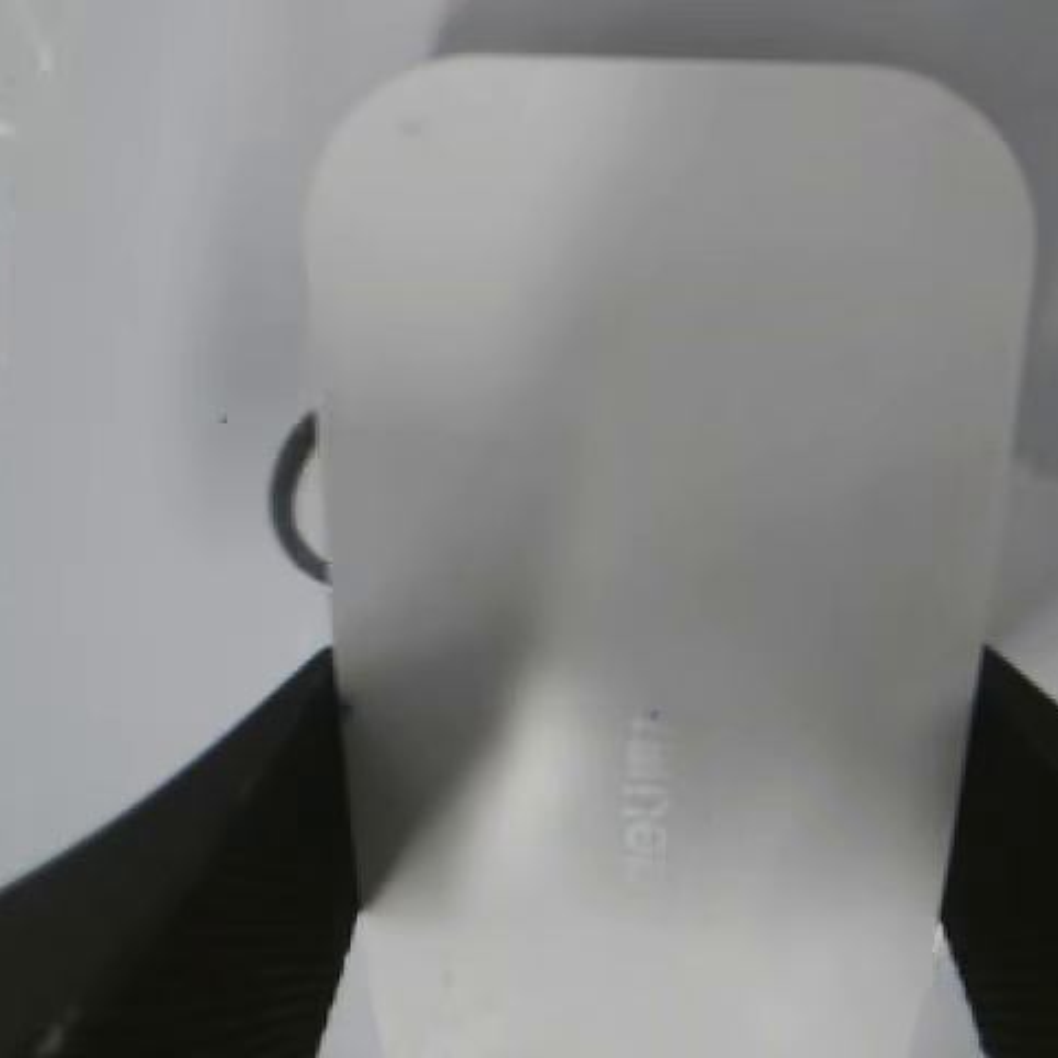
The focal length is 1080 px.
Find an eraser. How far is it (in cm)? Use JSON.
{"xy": [660, 488], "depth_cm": 10.2}
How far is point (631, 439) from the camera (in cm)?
10.0
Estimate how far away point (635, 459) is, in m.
0.101
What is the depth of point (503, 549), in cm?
10.4
